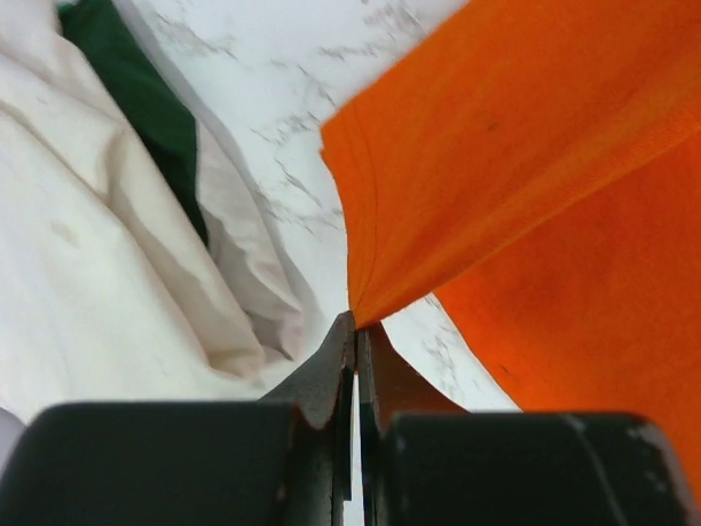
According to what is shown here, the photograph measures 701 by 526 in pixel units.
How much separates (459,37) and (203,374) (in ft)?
0.64

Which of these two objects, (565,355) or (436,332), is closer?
(565,355)

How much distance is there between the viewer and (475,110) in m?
0.18

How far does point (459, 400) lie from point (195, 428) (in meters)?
0.23

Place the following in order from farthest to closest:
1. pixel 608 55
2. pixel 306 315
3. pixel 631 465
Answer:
pixel 306 315 → pixel 608 55 → pixel 631 465

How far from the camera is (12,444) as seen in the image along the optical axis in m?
0.34

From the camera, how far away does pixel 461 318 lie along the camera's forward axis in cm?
21.7

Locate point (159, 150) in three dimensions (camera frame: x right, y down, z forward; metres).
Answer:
(-0.103, -0.061, 0.245)

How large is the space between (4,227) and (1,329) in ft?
0.26

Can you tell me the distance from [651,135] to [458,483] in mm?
156

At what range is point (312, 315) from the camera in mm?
273

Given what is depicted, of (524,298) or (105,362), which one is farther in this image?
(105,362)

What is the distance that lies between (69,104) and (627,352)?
27.7 centimetres

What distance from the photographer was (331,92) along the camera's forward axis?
233 mm

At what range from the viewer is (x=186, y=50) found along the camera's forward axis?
267 millimetres

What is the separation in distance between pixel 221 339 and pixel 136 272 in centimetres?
5.5

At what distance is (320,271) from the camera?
0.863 ft

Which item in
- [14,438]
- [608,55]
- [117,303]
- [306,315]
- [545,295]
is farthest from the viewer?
[14,438]

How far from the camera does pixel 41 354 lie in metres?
0.29

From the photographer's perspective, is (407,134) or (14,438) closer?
(407,134)

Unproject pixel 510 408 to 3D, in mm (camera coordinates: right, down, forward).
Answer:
(84, 76, 231)

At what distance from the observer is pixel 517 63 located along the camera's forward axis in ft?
0.57

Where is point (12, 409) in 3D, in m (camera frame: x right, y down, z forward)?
(-0.250, 0.108, 0.334)
